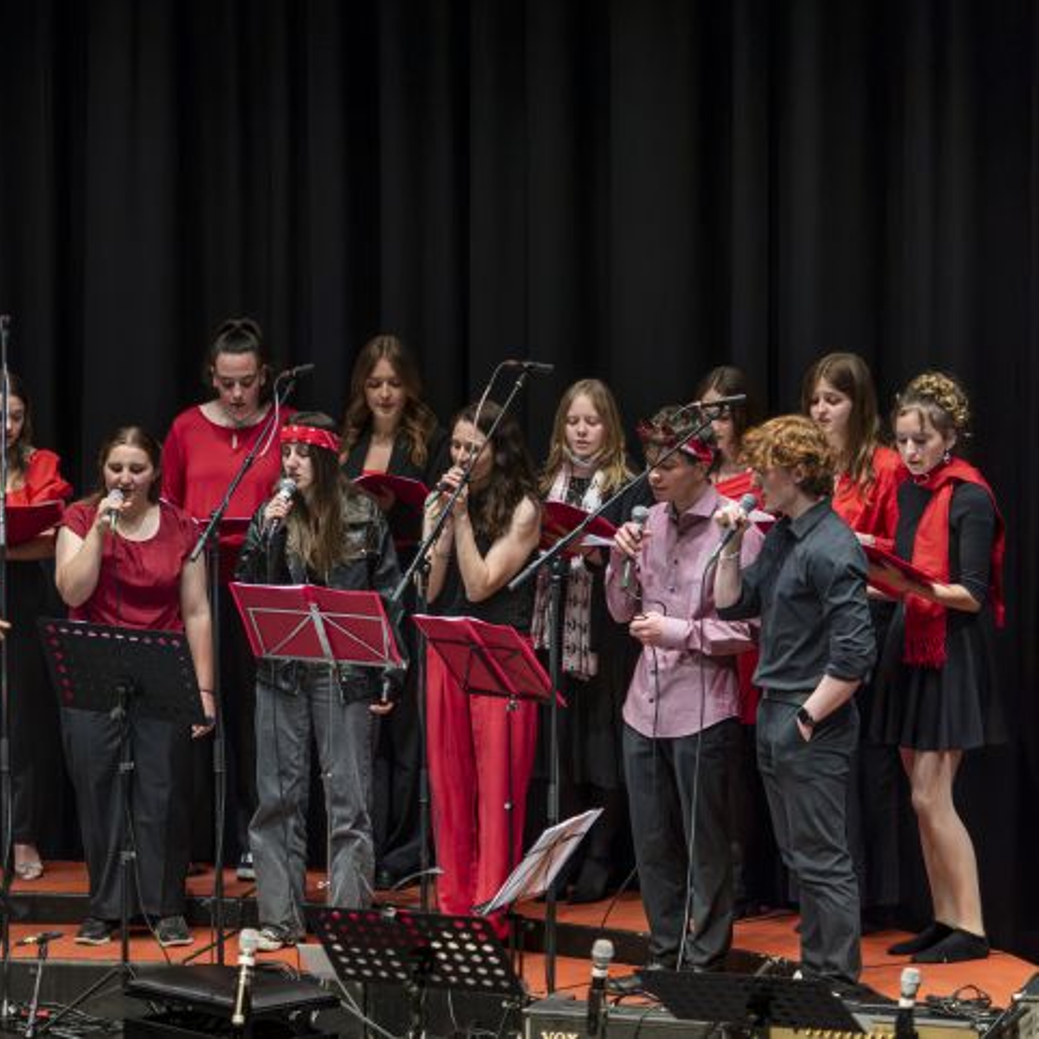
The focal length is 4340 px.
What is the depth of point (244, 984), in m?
11.102
